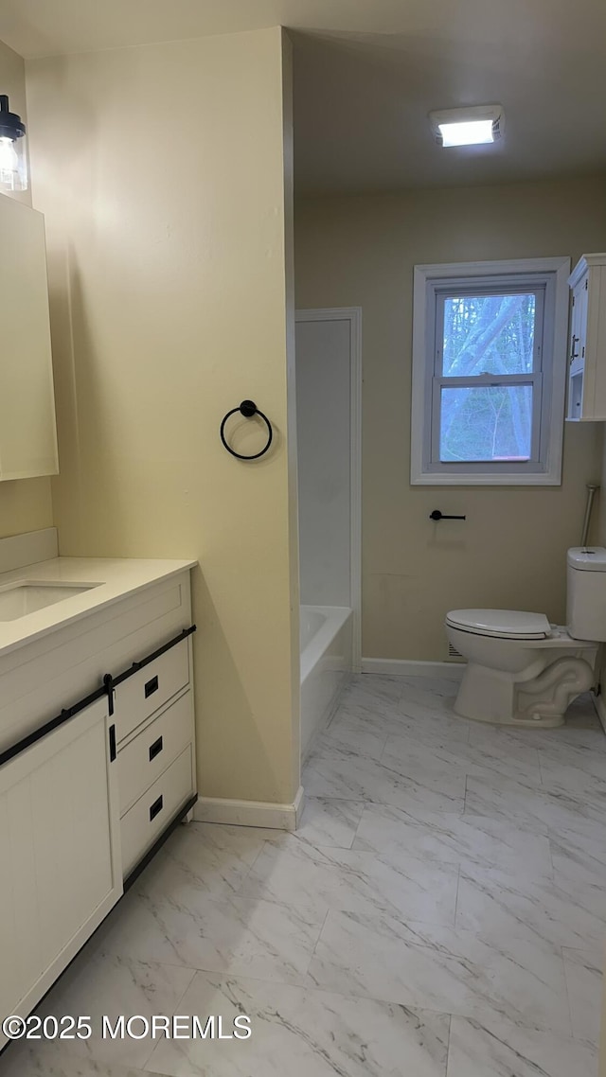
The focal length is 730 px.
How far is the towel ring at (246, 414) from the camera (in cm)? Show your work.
Opposite edges: (246, 399), (246, 463)
True size ≈ 19.7 cm
Size in pixels = 463 - 399 = 64 px
Distance = focal length × true size / size in pixels = 730 × 19.7 / 64 = 224.7 cm
